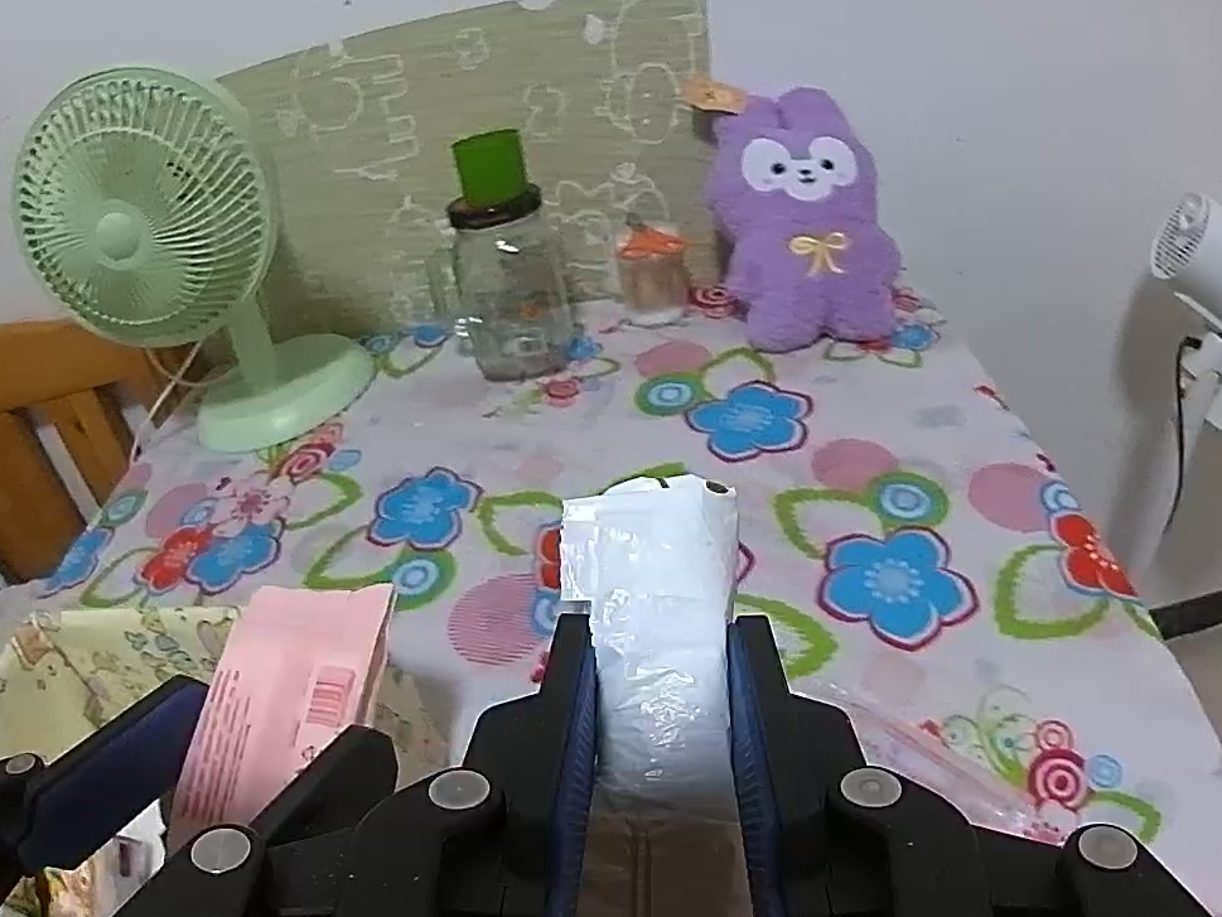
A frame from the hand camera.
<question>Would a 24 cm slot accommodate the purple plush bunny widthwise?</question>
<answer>yes</answer>
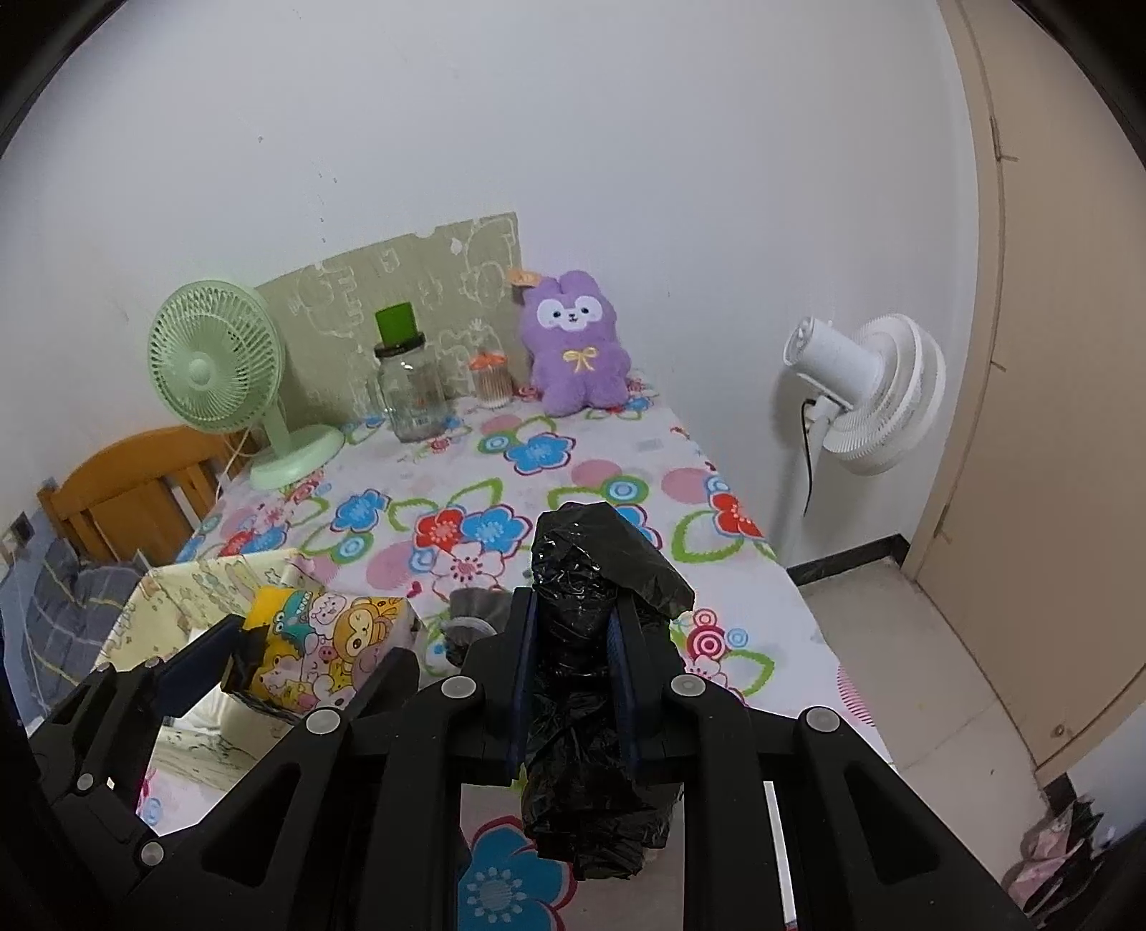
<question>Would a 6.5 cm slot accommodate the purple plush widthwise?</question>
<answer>no</answer>
